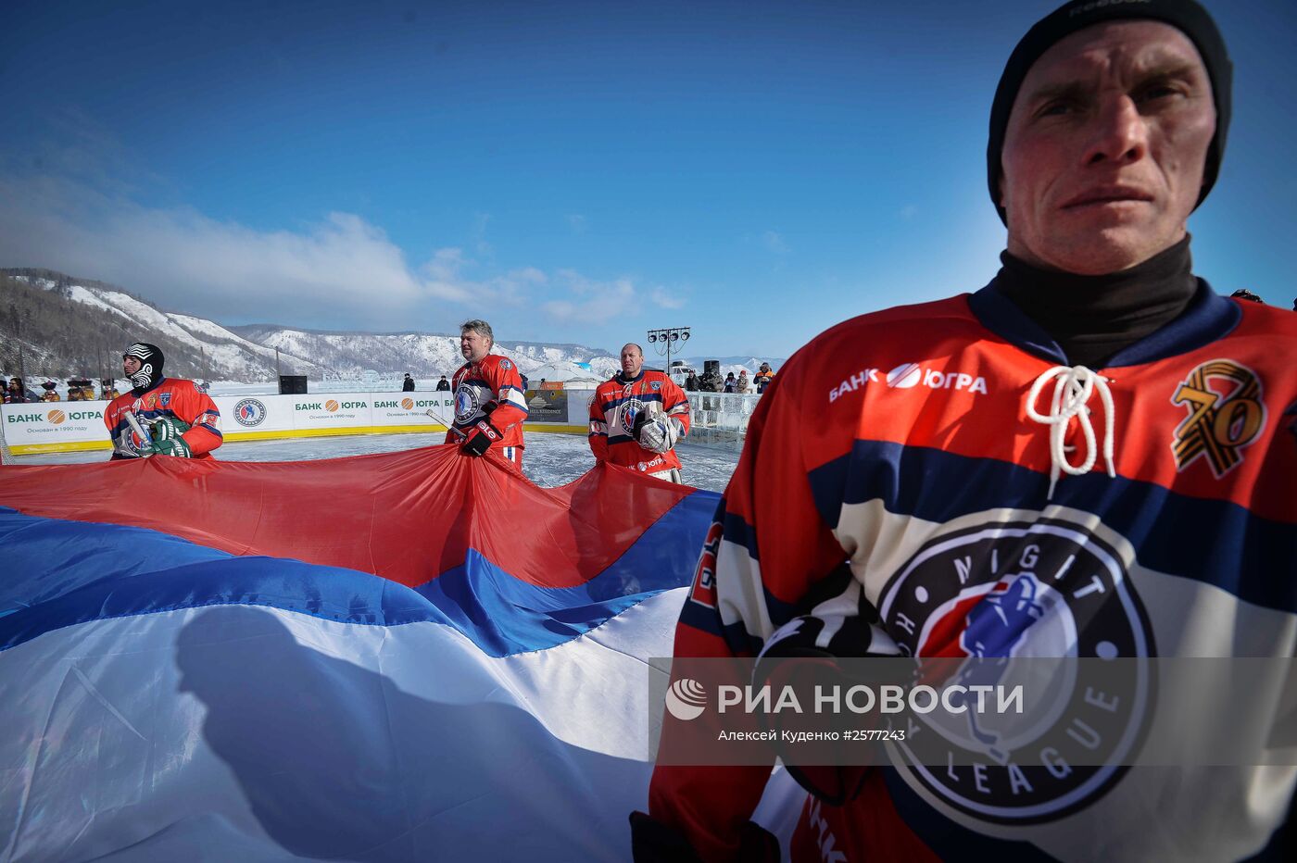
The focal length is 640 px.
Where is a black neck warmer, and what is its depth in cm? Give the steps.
Pixel: (1101, 301)
Edge pixels: (1013, 304), (1192, 295)
Size in pixels = √((1192 - 1013)² + (304 - 295)²) = 179 px
True size ≈ 13.8 cm
Depth = focal length × true size / size in pixels = 640 × 13.8 / 179 = 49.3 cm
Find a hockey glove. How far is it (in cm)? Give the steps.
Pixel: (823, 670)
Edge pixels: (820, 606), (830, 805)
Size in pixels = √((830 - 820)² + (805 - 606)²) = 199 px
True size ≈ 16.3 cm
Depth = focal length × true size / size in pixels = 640 × 16.3 / 199 = 52.4 cm
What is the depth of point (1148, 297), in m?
0.478
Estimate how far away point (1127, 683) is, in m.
0.419
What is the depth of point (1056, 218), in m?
0.484
